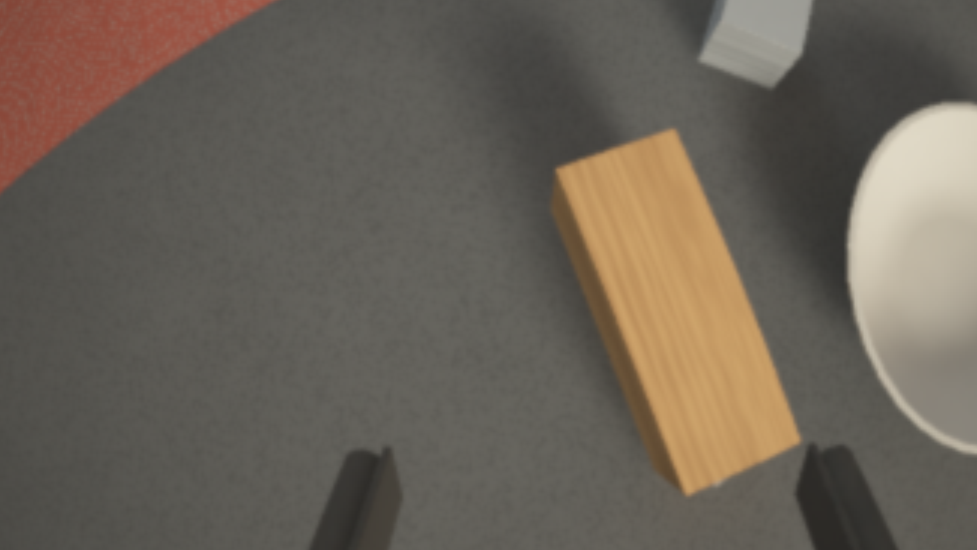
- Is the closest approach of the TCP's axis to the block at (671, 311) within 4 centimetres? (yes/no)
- Yes.
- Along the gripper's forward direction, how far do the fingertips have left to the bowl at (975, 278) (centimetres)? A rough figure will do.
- 13 centimetres.
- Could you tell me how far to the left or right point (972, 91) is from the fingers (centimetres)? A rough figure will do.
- Right 19 centimetres.
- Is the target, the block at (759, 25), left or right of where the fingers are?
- Right.
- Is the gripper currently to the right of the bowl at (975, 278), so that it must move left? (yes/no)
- No.
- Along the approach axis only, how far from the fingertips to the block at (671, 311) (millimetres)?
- 72 millimetres.
